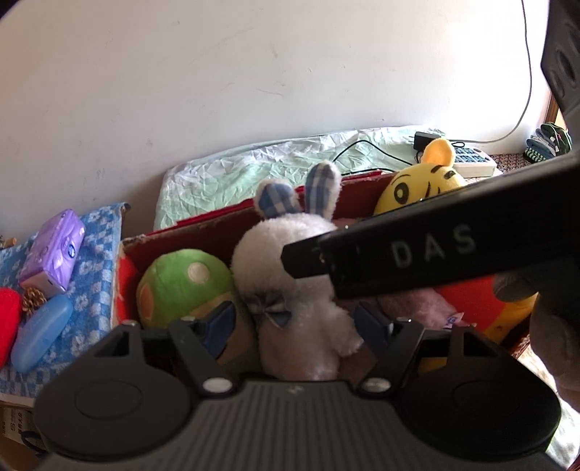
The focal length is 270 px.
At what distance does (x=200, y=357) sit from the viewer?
0.233 ft

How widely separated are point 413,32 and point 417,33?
0.017 meters

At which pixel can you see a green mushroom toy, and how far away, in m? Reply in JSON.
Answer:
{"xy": [181, 286], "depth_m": 0.154}

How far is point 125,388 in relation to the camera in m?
0.049

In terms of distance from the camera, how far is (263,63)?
47.3cm

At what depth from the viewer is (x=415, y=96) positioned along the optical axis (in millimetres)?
627

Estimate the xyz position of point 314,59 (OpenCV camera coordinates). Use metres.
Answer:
(0.035, -0.401, 0.497)

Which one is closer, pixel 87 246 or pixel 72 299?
pixel 72 299

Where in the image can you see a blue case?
[40,333]

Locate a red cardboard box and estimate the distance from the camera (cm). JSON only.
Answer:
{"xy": [203, 232], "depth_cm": 19.5}

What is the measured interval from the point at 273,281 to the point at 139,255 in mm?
112

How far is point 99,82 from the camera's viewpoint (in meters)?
0.361

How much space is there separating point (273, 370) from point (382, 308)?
0.083 metres

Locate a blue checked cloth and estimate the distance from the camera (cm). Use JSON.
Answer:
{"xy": [91, 254], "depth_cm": 36.6}

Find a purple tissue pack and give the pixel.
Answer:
(54, 250)

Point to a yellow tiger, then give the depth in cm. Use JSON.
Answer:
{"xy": [421, 185], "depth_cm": 19.5}

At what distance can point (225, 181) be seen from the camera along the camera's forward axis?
0.484 meters

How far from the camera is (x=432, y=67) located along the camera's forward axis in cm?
57.5

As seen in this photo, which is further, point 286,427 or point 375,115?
point 375,115

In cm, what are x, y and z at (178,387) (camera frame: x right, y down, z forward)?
(-3.0, 3.7, 5.6)

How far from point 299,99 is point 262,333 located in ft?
1.774

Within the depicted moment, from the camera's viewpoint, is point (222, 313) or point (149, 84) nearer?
point (222, 313)

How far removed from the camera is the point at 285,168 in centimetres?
51.6
